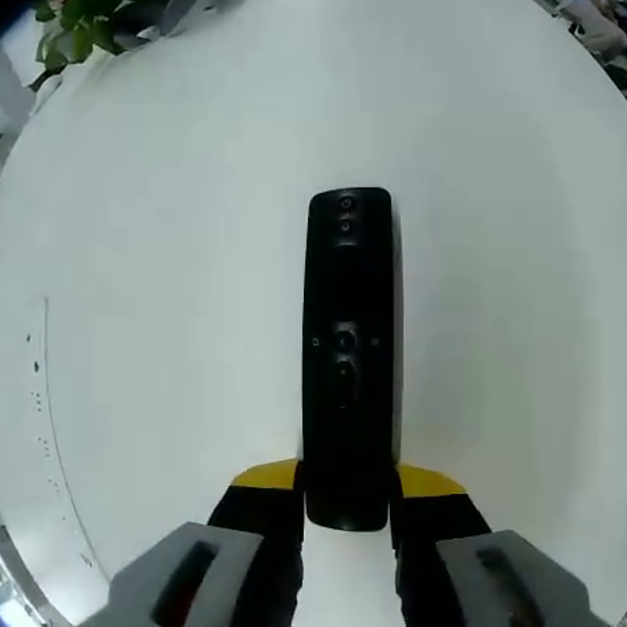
the long black plastic remote control @ <350, 255> real width	3.6 cm
depth reading for the long black plastic remote control @ <350, 255>	11.7 cm
